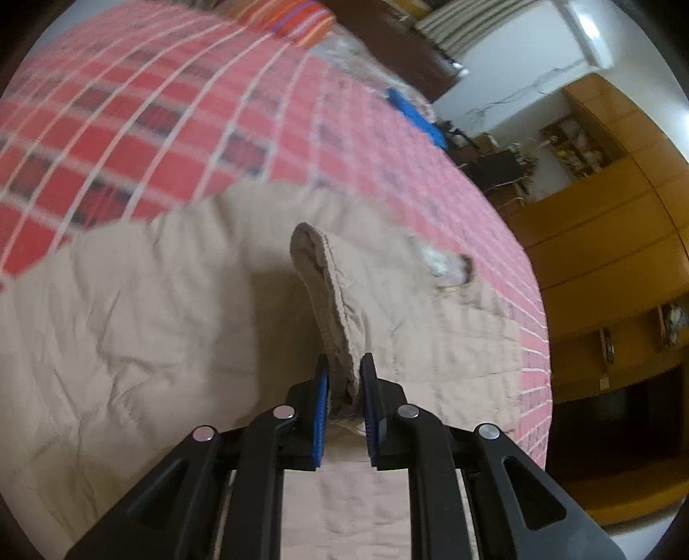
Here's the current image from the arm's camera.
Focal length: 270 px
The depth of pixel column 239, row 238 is 155 mm.
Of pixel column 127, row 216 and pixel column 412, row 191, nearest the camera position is pixel column 127, row 216.
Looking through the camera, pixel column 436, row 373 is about 243 mm away.
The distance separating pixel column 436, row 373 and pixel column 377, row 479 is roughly 120 mm.
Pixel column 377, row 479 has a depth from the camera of 164 mm.
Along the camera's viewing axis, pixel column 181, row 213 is 141 mm out.
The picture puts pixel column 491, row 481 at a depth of 44 mm.
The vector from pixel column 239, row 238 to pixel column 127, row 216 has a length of 80 mm.
